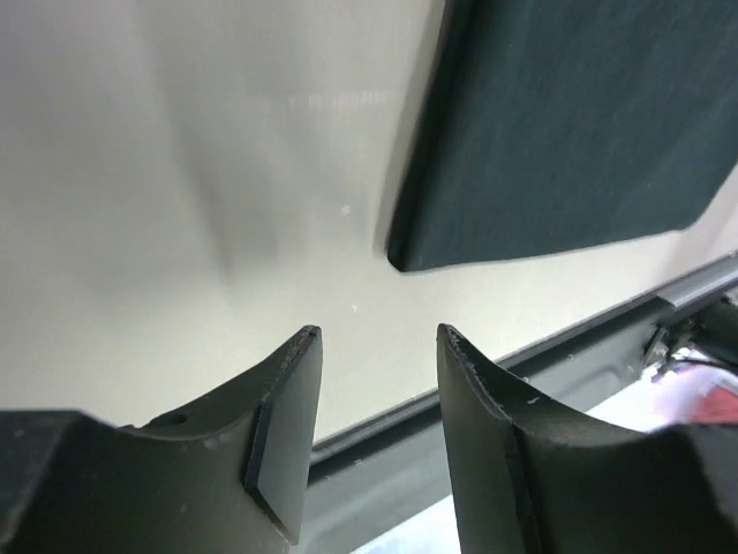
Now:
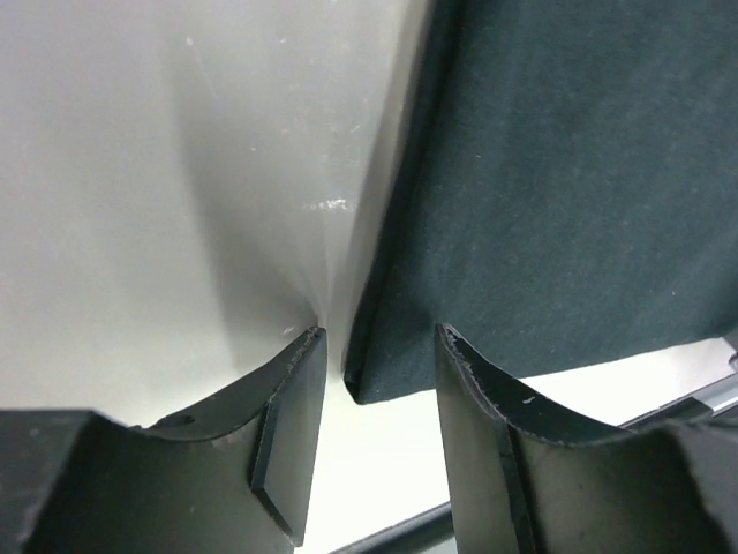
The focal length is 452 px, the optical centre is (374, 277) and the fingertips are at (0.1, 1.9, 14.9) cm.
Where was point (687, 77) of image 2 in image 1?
out of view
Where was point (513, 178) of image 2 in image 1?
[530, 70]
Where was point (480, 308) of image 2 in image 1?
[498, 191]
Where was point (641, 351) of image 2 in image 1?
[622, 238]
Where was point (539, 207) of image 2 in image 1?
[547, 100]
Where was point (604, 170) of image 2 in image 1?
[601, 65]
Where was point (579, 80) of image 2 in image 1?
out of view
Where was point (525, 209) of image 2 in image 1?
[536, 102]
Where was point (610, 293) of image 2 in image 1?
[599, 184]
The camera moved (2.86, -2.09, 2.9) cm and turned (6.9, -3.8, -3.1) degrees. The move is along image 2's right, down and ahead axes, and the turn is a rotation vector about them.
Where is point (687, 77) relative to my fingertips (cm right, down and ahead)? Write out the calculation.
Match in image 1: out of view, so can't triangulate
Depth ~ 15.0 cm
Right of the camera = (x - centre x) * depth / focal length = (687 - 374) * 15.0 / 452 = 10.4 cm
Down from the camera = (y - centre y) * depth / focal length = (77 - 277) * 15.0 / 452 = -6.6 cm
From the fingertips = (right, down, depth) - fingertips = (10.4, -6.6, 15.0) - (0.1, 1.9, 14.9) = (10.3, -8.5, 0.1) cm
Between the fingers? no
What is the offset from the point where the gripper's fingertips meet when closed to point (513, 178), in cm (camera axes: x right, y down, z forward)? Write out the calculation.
Match in image 1: (530, 70)
Lens distortion: small
Corrected for the turn = (530, 70) rotated by (-6.9, 3.8, 3.1) degrees = (566, 138)
Parallax in x = 566 - 513 = 53 px
Pixels from centre = 566 - 374 = 192 px
Depth = (focal length * move right - pixels from centre * move ahead) / parallax = (452 * 2.86 - 192 * 2.9) / 53 = (1292.72 - 556.8) / 53 = 735.92 / 53 = 13.9 cm
Right of the camera = (x - centre x) * depth / focal length = (513 - 374) * 13.9 / 452 = 4.3 cm
Down from the camera = (y - centre y) * depth / focal length = (178 - 277) * 13.9 / 452 = -3.0 cm
From the fingertips = (right, down, depth) - fingertips = (4.3, -3.0, 13.9) - (0.1, 1.9, 14.9) = (4.2, -4.9, -1.0) cm
Between the fingers? no
